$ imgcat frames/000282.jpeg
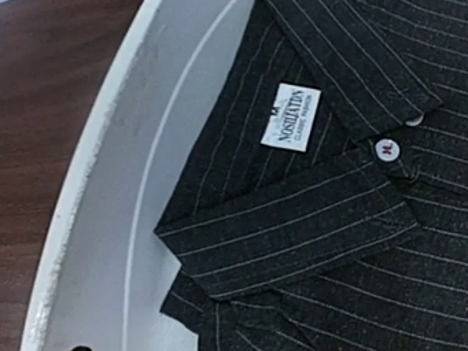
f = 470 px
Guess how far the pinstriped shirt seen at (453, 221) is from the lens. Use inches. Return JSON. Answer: {"result_in": 7.3}
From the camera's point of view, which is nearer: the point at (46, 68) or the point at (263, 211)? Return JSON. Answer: {"result": "point at (263, 211)"}
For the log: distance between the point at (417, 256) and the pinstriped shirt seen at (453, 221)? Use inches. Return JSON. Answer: {"result_in": 0.9}
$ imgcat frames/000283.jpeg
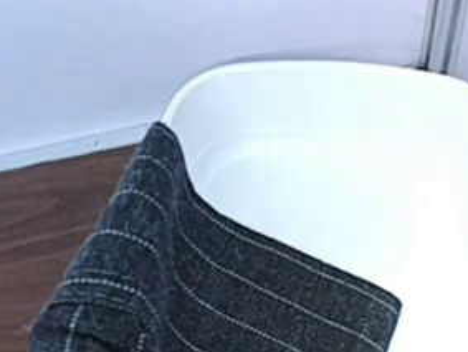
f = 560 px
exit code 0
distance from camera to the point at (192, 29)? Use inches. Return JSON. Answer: {"result_in": 18.9}
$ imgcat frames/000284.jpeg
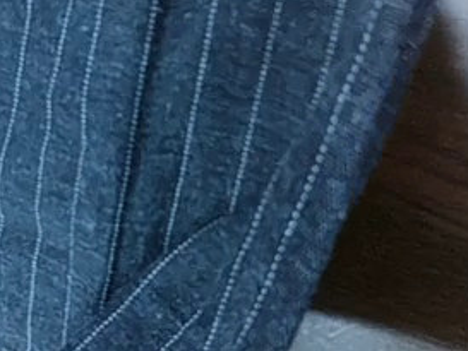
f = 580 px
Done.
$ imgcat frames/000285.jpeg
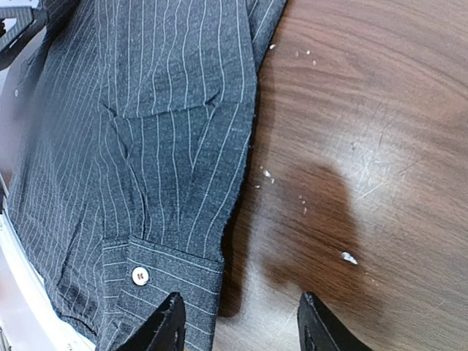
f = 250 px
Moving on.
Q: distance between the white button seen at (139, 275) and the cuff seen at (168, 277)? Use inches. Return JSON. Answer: {"result_in": 0.9}
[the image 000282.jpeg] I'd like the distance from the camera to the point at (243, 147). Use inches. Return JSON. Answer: {"result_in": 8.8}
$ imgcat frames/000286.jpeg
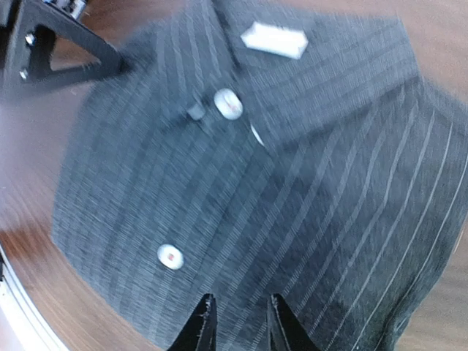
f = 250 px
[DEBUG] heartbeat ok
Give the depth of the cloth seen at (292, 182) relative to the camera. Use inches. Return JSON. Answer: {"result_in": 4.5}
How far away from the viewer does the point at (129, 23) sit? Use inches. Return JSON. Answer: {"result_in": 8.7}
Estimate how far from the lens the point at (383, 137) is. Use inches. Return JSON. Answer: {"result_in": 4.2}
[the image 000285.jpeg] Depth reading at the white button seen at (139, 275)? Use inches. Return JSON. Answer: {"result_in": 5.5}
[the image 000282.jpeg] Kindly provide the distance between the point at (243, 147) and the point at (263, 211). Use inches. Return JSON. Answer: {"result_in": 1.3}
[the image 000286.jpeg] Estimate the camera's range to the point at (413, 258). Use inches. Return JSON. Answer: {"result_in": 3.7}
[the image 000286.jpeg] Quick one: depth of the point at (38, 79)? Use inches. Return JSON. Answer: {"result_in": 4.4}
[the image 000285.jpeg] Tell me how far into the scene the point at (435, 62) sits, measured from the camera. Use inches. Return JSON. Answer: {"result_in": 3.8}
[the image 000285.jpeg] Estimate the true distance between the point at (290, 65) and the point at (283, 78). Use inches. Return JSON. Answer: {"result_in": 0.3}
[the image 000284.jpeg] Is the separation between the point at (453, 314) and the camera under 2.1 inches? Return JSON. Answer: {"result": false}
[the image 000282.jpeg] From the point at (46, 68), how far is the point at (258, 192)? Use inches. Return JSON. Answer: {"result_in": 7.4}
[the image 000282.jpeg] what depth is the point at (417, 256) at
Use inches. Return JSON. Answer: {"result_in": 7.4}
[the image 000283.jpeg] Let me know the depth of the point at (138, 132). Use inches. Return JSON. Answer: {"result_in": 21.3}
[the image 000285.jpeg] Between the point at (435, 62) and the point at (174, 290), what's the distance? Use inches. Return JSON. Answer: {"result_in": 7.7}
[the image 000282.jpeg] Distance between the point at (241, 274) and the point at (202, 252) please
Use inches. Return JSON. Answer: {"result_in": 0.8}
